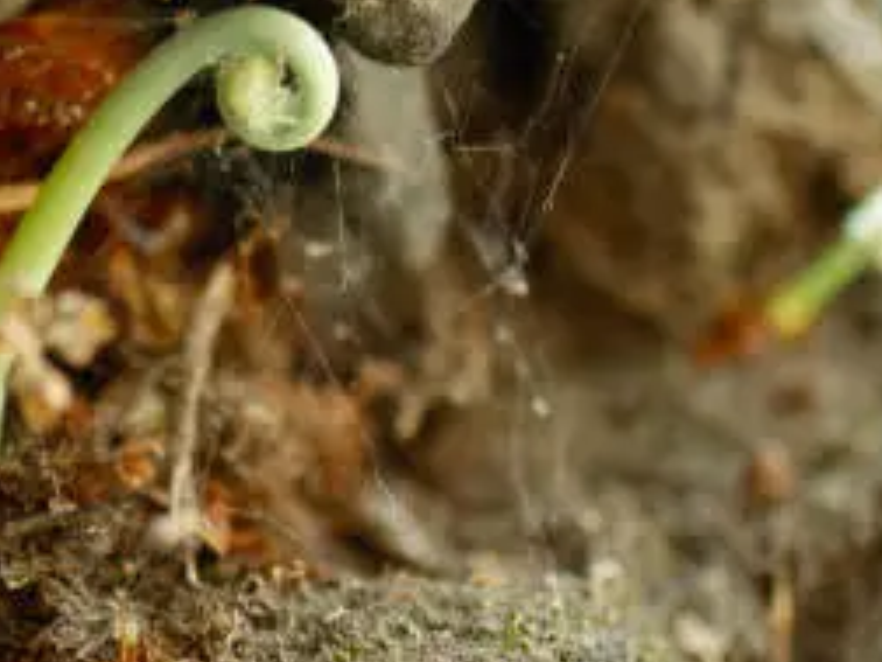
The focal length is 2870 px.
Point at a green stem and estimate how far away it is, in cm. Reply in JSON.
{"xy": [250, 106], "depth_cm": 13.5}
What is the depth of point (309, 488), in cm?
15.6
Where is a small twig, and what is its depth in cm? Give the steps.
Location: (190, 408)
Edges: (176, 544), (215, 267)
Size in pixels = sqrt((215 - 176)^2 + (544 - 267)^2) = 280 px
Physical size: about 1.5 cm
Distance = focal length * physical size / size in pixels = 2870 * 1.5 / 280 = 15.4 cm
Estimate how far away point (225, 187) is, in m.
0.153
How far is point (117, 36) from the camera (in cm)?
14.0
